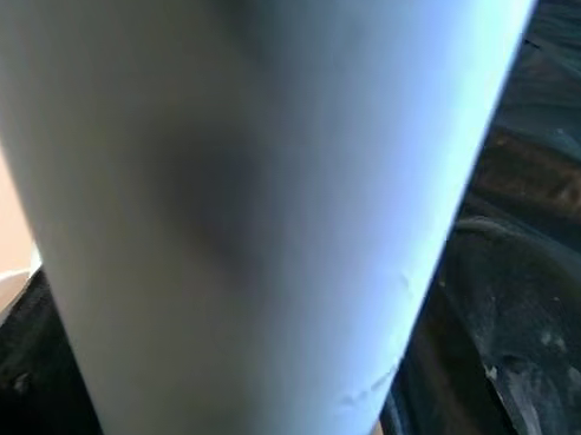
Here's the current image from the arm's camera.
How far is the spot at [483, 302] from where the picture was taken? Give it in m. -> 0.073m.
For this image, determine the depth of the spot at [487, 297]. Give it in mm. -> 73mm.
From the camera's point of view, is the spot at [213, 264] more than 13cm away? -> No.
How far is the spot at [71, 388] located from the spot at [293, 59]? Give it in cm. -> 4.9cm.
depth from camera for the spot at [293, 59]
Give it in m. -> 0.041m.
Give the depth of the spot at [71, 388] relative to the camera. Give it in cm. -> 6.0cm.
